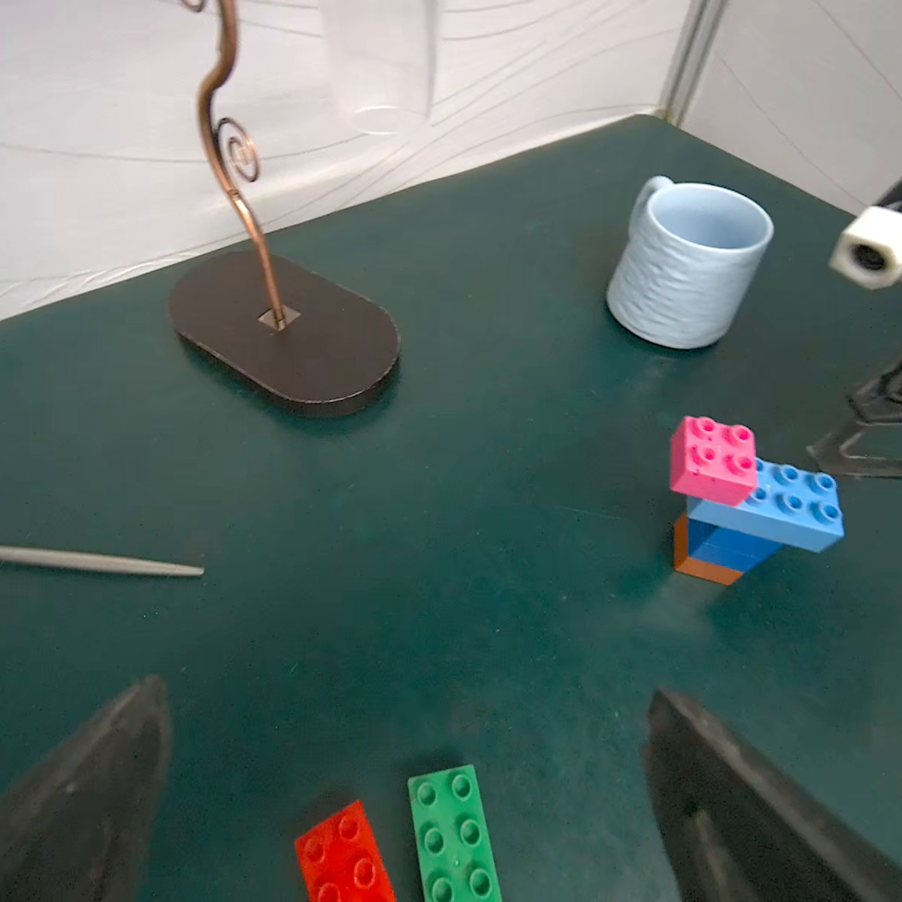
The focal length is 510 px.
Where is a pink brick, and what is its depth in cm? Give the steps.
Pixel: (712, 461)
Opposite edges: (705, 499), (724, 424)
Apparent size = √((724 - 705)² + (499 - 424)²) = 77 px
True size ≈ 3.6 cm
Depth = focal length × true size / apparent size = 510 × 3.6 / 77 = 23.8 cm
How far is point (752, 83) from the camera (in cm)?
61.7
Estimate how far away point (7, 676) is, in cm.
27.8
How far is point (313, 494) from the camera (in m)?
0.343
